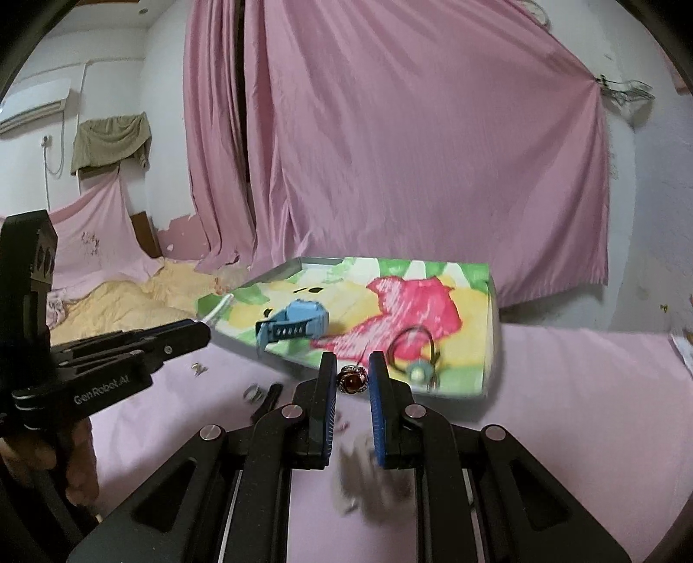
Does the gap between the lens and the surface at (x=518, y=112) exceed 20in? yes
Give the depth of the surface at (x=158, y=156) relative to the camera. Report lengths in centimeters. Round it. 162
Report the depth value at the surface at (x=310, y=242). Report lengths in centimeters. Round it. 102
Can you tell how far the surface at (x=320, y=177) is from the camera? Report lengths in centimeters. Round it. 99
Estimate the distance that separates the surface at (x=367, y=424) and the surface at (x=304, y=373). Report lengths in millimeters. 75
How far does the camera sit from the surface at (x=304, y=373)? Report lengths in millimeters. 235
